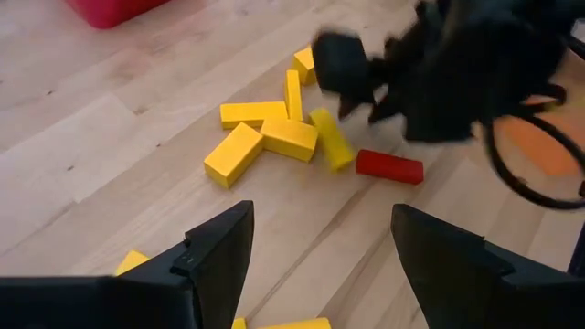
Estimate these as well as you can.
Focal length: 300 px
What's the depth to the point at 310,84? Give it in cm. 38.8 cm
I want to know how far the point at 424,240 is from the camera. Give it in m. 0.083 m
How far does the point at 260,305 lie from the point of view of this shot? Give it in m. 0.266 m
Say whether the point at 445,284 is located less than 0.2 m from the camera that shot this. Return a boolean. true
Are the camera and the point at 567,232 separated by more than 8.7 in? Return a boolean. true
